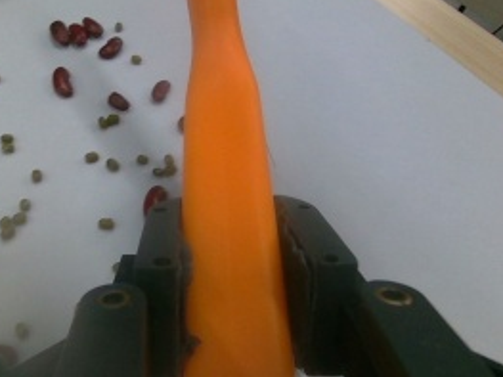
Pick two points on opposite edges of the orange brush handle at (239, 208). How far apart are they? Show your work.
Real size ~ 1.9 cm
Endpoints: (183, 211), (273, 207)
Size in pixels = sqrt((273 - 183)**2 + (211 - 207)**2) = 90 px
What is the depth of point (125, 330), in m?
0.062
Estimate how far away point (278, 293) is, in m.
0.083
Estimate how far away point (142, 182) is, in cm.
17.3
